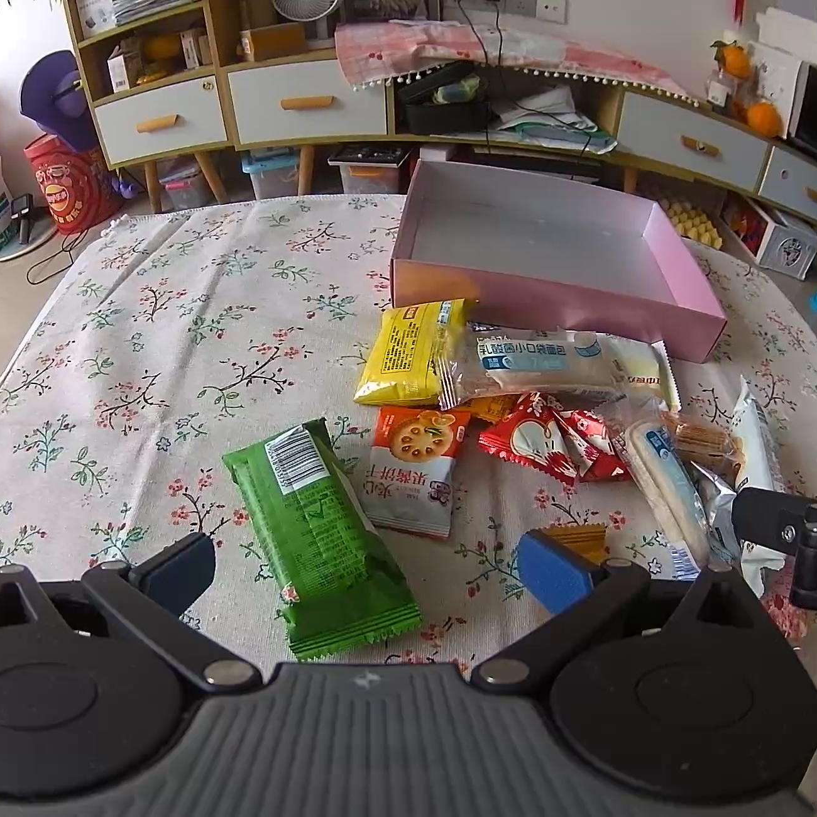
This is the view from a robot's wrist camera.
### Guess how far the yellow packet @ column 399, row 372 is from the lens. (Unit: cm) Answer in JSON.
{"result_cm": 26}

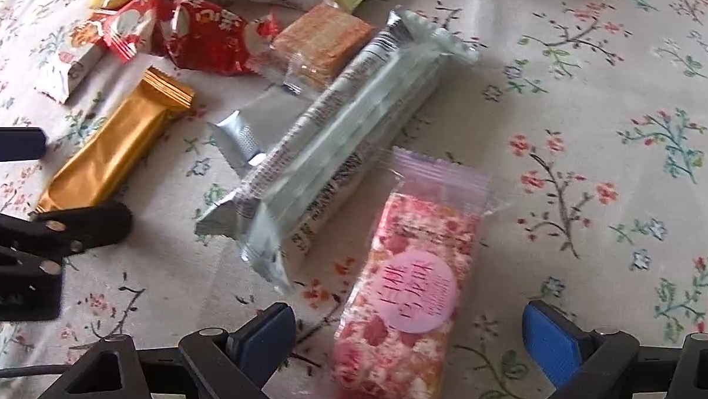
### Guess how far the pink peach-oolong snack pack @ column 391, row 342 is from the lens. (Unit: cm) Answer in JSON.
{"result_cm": 13}

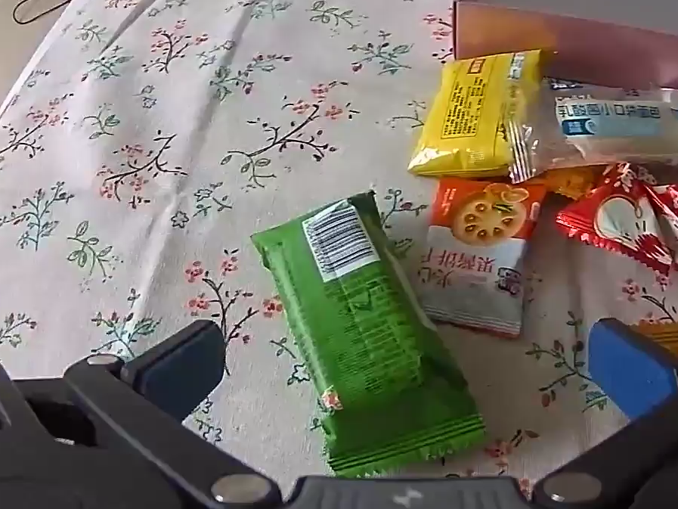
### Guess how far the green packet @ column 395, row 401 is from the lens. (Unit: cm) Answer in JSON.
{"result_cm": 17}

